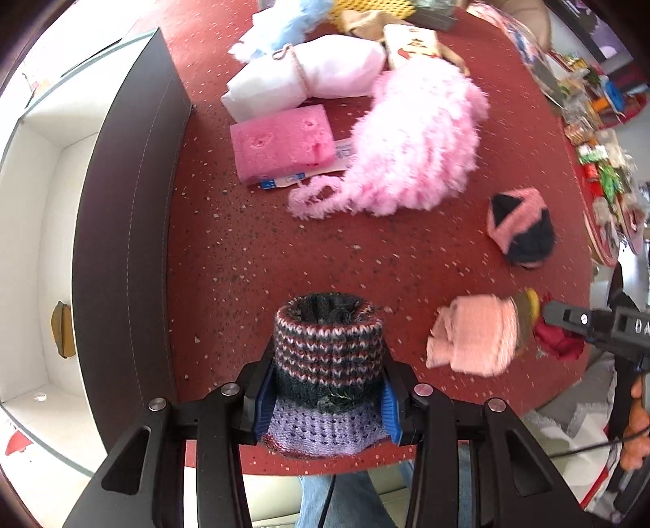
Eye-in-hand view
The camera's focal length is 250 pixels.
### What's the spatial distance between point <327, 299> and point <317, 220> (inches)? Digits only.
3.0

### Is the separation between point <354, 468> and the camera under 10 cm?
no

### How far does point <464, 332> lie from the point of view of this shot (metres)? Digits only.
0.151

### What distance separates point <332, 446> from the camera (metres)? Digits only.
0.073

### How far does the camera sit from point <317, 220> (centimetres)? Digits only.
16.6

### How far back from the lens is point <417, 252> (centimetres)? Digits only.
17.5

